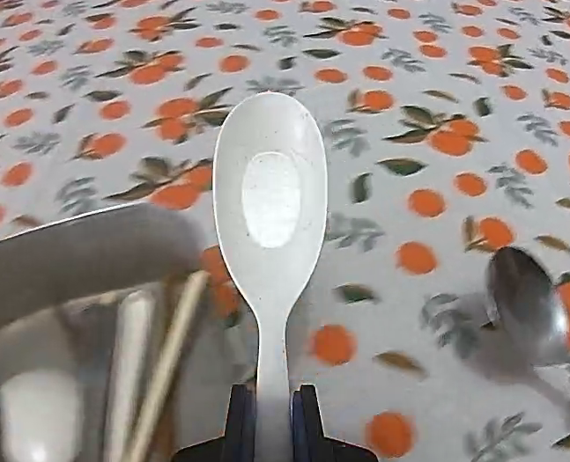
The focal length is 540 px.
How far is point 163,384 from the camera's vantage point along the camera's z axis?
208 mm

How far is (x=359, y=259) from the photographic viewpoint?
273 millimetres

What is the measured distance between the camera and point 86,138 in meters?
0.34

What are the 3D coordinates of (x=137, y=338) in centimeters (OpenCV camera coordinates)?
(-6.3, 4.5, 22.2)

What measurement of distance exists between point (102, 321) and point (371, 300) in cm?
12.9

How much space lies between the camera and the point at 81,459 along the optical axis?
18.9 centimetres

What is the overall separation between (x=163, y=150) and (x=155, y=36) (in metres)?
0.15

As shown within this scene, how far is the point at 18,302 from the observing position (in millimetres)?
237

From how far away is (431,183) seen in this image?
12.18 inches

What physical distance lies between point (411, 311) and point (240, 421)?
16.4 centimetres

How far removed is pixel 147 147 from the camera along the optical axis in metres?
0.33

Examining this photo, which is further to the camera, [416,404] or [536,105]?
[536,105]

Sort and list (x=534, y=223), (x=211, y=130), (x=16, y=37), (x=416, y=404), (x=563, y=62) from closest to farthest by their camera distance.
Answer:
(x=416, y=404)
(x=534, y=223)
(x=211, y=130)
(x=563, y=62)
(x=16, y=37)

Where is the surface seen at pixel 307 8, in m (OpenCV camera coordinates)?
(0.020, -0.199, 0.455)

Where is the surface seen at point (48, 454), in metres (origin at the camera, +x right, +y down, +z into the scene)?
(-0.091, 0.085, 0.182)

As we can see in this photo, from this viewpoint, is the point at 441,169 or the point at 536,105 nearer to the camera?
the point at 441,169

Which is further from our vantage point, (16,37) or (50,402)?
(16,37)

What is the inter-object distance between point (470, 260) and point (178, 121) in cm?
20.2

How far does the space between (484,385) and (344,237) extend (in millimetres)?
105

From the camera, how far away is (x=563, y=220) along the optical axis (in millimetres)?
292

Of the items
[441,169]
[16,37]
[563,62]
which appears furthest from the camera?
[16,37]

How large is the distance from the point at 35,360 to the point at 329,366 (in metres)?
0.14

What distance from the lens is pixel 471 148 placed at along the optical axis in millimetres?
331
